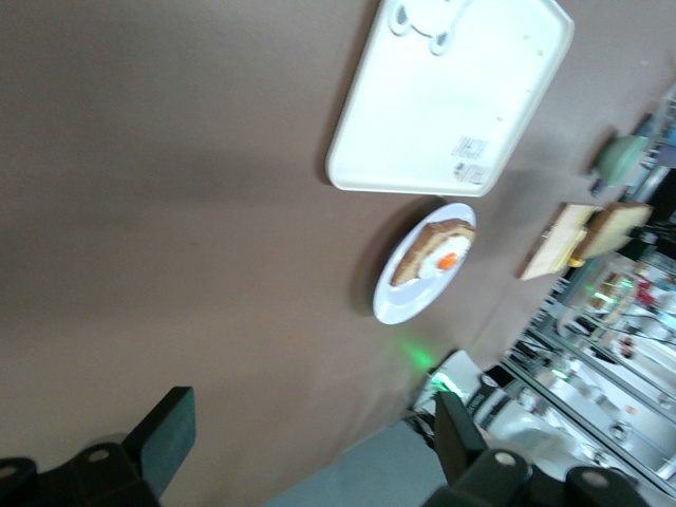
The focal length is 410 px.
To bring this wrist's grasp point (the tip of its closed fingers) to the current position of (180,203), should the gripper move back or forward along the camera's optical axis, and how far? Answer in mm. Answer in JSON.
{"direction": "forward", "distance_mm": 168}

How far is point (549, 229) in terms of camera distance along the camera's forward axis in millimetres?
1068

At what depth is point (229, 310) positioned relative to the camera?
440 millimetres

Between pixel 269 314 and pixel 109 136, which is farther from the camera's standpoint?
pixel 269 314

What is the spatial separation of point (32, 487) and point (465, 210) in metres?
0.589

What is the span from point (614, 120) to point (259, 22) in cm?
96.8

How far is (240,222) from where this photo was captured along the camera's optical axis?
0.383 meters

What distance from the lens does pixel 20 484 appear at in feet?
0.309

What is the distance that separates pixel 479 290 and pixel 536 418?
35.7 cm

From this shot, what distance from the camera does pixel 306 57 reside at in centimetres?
33.4

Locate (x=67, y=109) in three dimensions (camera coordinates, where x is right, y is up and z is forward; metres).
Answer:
(-0.167, 0.091, 0.247)

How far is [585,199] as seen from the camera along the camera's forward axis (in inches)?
45.58

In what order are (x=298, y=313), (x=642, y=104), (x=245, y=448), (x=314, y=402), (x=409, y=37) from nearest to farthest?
(x=409, y=37)
(x=298, y=313)
(x=245, y=448)
(x=314, y=402)
(x=642, y=104)

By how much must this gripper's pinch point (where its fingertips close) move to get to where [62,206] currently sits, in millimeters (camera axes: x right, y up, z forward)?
(-178, 97, 111)

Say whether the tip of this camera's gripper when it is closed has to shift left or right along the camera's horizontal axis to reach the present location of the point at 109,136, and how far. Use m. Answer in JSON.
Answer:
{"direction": "left", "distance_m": 0.144}

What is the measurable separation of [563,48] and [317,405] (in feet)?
2.241

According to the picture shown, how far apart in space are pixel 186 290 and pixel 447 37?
0.369m

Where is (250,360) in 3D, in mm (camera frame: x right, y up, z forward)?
(-114, -129, 516)

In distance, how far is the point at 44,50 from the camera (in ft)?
0.741

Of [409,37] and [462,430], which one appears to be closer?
[462,430]

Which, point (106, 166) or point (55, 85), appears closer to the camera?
point (55, 85)

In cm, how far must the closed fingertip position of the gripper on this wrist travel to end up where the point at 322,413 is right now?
63.3

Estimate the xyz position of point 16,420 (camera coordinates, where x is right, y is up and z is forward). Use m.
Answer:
(-0.273, -0.137, 0.342)

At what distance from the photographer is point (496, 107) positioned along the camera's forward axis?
22.38 inches

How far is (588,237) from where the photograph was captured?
4.186 ft

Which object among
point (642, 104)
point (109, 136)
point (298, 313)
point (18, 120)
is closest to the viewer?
point (18, 120)

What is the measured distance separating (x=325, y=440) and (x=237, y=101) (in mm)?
732
